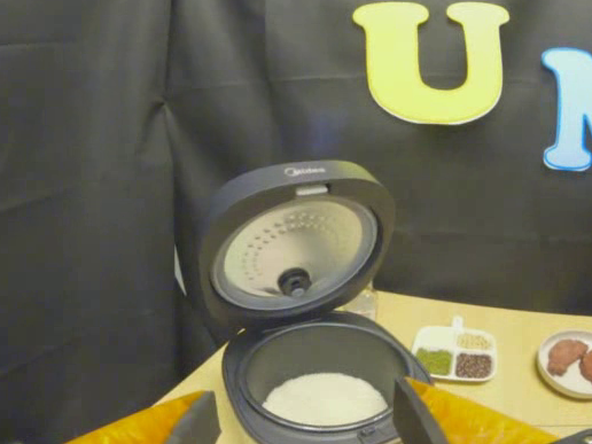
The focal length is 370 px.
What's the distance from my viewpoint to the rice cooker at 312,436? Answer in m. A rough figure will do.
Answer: around 0.32 m
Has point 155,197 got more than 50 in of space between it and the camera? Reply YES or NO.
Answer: NO
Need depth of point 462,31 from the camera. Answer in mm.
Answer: around 633 mm
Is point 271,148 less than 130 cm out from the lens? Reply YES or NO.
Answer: YES
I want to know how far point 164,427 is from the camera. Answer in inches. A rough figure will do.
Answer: around 4 in
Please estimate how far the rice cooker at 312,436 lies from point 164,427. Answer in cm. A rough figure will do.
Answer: around 28 cm
